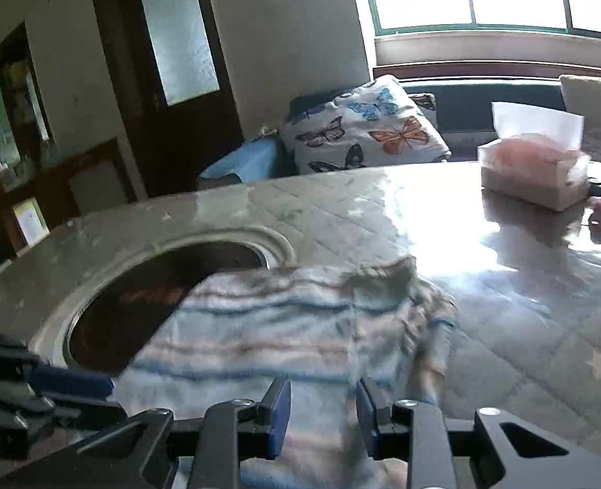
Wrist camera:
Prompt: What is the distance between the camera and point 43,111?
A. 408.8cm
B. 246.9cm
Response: B. 246.9cm

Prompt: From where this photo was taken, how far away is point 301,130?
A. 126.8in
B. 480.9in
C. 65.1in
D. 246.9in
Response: C. 65.1in

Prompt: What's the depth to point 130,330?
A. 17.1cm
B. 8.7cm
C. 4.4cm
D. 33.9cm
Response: D. 33.9cm

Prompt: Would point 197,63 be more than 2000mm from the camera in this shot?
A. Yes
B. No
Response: A. Yes

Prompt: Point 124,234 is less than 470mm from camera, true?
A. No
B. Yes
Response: A. No

